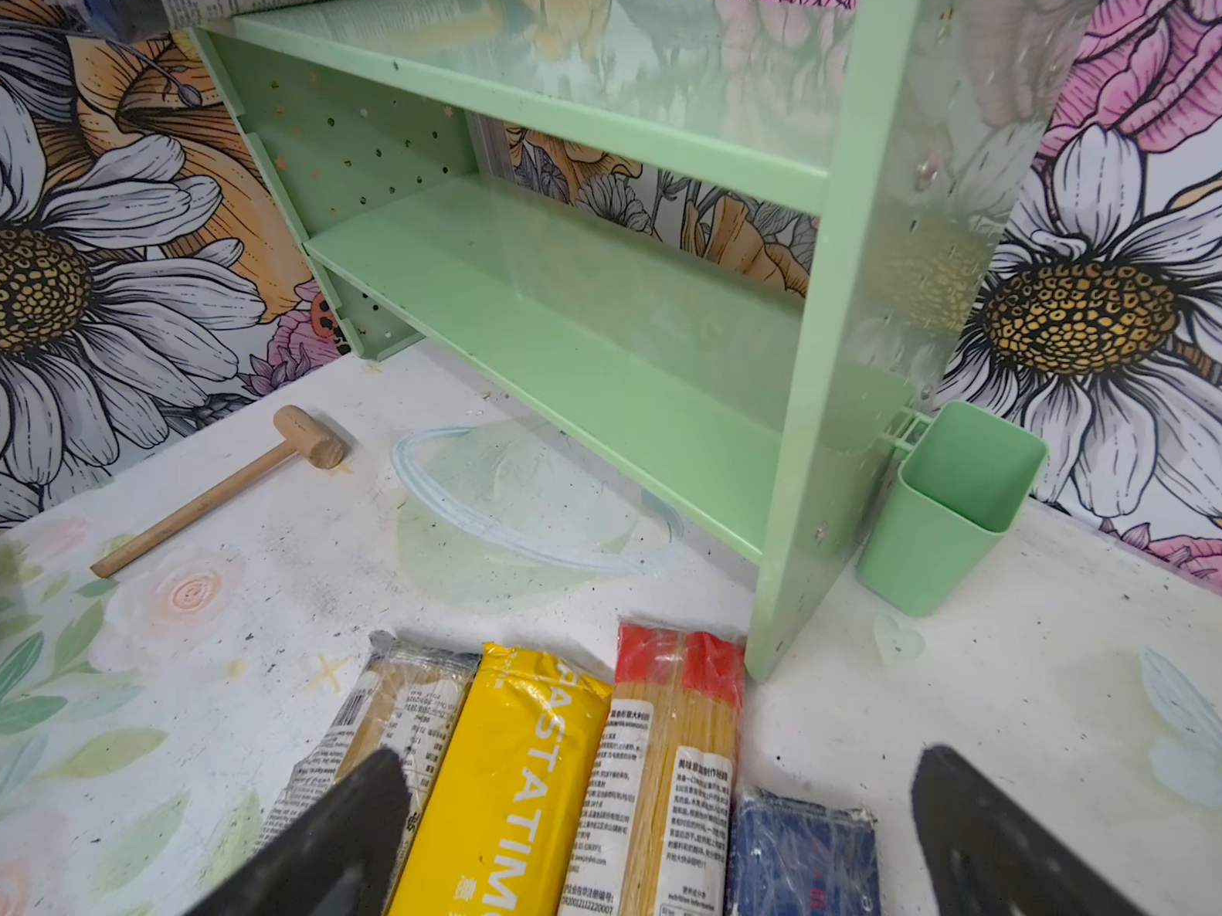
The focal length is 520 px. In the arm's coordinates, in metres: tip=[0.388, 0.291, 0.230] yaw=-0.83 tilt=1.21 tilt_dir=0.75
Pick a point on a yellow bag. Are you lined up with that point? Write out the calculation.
Yellow bag: pixel (497, 833)
Going straight down, the gripper lands at: (669, 901)
Error right in the picture ~ -0.083 m
Error up in the picture ~ 0.027 m
Picture right, in the arm's axes = (cos(yaw), sin(yaw)) = (cos(-0.83), sin(-0.83)) = (0.675, -0.738)
Picture up, in the arm's axes = (-sin(yaw), cos(yaw)) = (0.738, 0.675)
Move = error right * picture right + error up * picture up = -0.083 * (0.675, -0.738) + 0.027 * (0.738, 0.675) = (-0.036, 0.079) m
Goal = tip + move = (0.388, 0.291) + (-0.036, 0.079) = (0.352, 0.370) m
Distance to move = sqrt((-0.036)**2 + 0.079**2) = 0.087 m
Lined up (within 0.02 m)? 0.087 >= 0.02, so no
